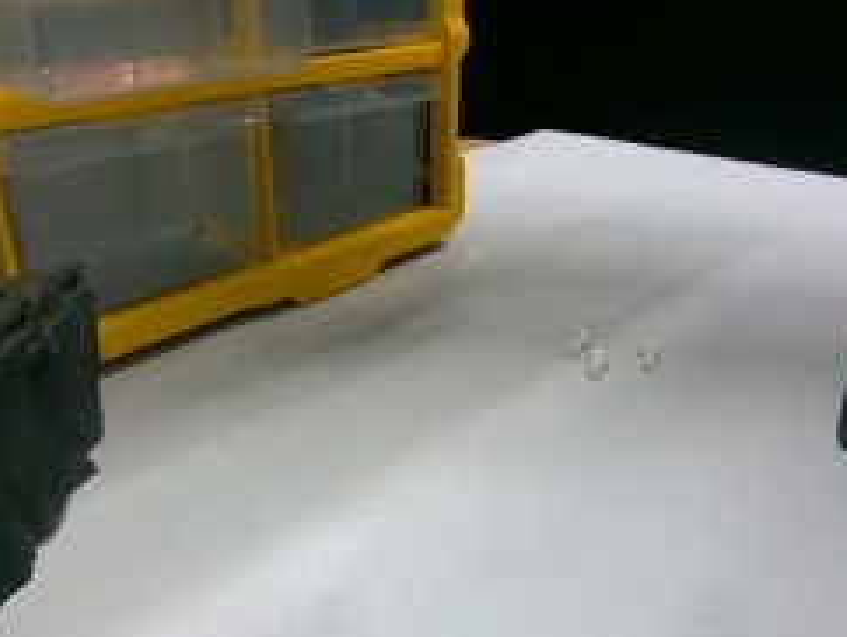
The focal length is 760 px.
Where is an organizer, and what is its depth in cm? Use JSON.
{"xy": [127, 190], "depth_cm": 31.6}
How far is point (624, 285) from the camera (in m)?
0.410
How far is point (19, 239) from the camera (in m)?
0.288
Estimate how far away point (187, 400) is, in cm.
30.5
